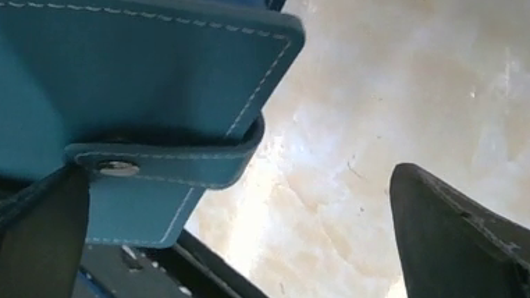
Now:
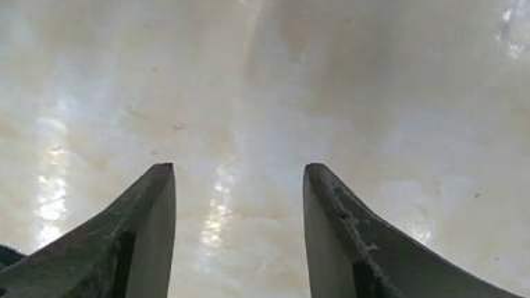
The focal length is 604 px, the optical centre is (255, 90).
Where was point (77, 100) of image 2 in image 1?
[305, 147]
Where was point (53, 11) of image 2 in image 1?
[304, 69]
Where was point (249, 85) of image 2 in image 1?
[462, 171]
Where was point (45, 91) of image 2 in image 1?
[281, 132]
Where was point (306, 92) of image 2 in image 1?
[517, 191]
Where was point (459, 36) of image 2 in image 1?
out of view
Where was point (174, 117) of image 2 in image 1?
[386, 182]
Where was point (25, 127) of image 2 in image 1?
[258, 158]
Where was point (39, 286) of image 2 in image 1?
on the gripper
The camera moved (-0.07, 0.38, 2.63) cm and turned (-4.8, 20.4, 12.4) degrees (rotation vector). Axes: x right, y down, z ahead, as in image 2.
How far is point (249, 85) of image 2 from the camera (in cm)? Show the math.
Same point in image 1: (462, 171)
Lens distortion: small
Corrected for the turn = (462, 171) rotated by (4.8, -20.4, -12.4) degrees = (247, 96)
Shift in y = 96 - 85 = 11 px
Pixels from centre = 96 - 90 = 6 px
Depth = (focal length * move down - pixels from centre * move ahead) / shift = (604 * 0.38 - 6 * 2.63) / 11 = (229.52 - 15.78) / 11 = 213.74 / 11 = 19.4 cm
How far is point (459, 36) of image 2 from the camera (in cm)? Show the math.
Same point in image 1: out of view, so can't triangulate
Estimated depth ~ 16.6 cm
